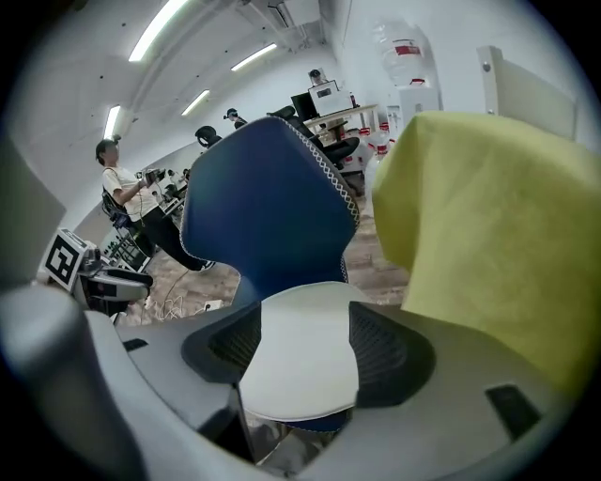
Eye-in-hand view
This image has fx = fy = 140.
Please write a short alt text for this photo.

A fisheye view from a gripper facing a blue and white chair, with a yellow cloth to the right and a person in the background.

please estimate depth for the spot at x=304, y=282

approx. 0.408 metres

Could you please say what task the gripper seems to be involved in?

The gripper seems to be positioned at a chair, perhaps to move it or to handle the cloth nearby.

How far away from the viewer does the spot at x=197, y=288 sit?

approx. 1.372 metres

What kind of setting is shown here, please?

An indoor workshop or lab-like room

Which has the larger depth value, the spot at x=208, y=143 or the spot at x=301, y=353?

the spot at x=208, y=143

